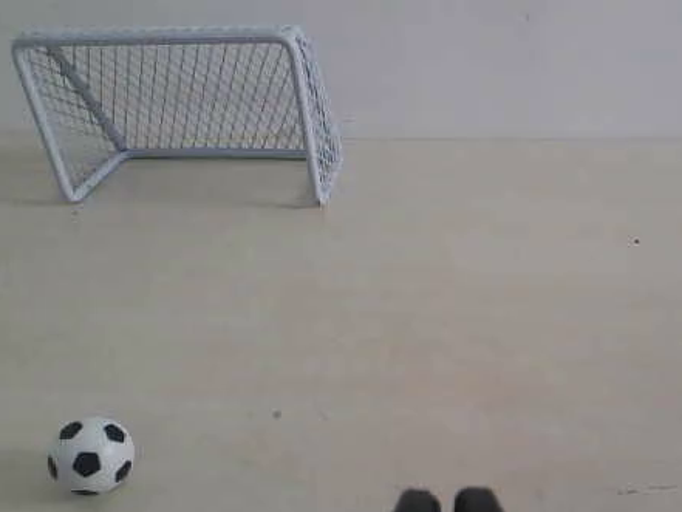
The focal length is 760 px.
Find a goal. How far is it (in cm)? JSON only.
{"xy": [178, 109], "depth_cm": 65.9}
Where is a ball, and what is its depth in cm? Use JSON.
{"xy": [92, 455], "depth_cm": 33.1}
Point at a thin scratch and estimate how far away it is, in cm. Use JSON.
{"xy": [665, 488], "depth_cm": 34.3}
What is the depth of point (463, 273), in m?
0.495
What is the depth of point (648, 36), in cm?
60.1
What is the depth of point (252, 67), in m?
0.633
